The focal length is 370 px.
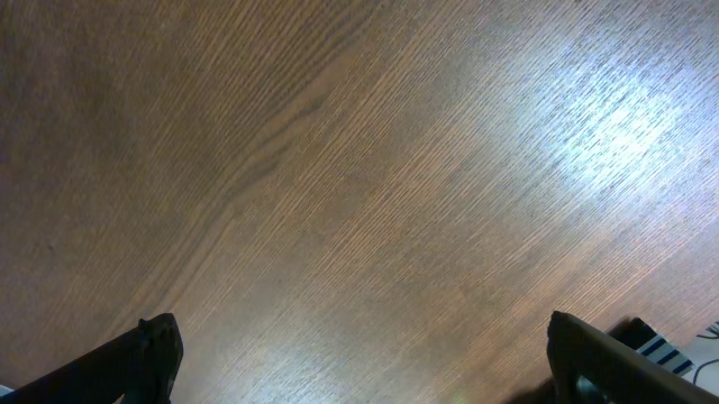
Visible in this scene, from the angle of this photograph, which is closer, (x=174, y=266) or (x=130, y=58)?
(x=130, y=58)

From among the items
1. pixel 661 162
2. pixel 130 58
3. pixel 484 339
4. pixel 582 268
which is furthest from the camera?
pixel 484 339

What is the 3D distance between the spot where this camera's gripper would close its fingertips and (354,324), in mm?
215

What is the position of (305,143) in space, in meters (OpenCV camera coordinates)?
(-0.033, -0.038, 0.239)

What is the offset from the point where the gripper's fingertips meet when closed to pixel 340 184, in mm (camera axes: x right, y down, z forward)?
(-10, -46, 156)

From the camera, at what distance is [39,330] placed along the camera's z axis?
29.0 cm

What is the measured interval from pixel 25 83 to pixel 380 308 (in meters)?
0.28

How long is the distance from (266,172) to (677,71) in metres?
0.27

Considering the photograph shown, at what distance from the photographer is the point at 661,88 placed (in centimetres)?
23.3

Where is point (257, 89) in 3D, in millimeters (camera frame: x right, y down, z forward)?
(-61, -69, 225)

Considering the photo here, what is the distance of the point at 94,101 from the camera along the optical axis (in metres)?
0.22

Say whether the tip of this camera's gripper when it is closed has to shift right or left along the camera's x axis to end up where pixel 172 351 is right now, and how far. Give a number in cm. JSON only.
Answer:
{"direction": "left", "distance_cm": 4.7}

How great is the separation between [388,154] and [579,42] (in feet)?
0.44

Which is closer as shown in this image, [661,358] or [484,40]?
[484,40]

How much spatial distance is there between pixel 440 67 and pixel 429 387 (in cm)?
27.4

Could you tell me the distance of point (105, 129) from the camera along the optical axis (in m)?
0.23

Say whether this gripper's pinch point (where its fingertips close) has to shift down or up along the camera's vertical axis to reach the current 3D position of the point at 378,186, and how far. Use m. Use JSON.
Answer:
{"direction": "up", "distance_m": 0.044}

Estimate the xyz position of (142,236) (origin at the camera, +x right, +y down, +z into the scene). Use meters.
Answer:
(-0.154, 0.026, 0.261)

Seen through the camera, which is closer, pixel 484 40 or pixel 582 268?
pixel 484 40

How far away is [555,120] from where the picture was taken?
0.24 metres

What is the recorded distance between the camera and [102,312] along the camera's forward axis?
0.28m

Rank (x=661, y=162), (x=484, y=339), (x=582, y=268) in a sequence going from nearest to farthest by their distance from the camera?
(x=661, y=162)
(x=582, y=268)
(x=484, y=339)

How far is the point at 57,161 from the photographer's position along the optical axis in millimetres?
237

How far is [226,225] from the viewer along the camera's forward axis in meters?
0.26

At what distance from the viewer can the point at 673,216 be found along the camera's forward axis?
271 millimetres

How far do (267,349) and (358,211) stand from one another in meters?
0.15

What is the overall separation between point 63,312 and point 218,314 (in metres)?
0.12
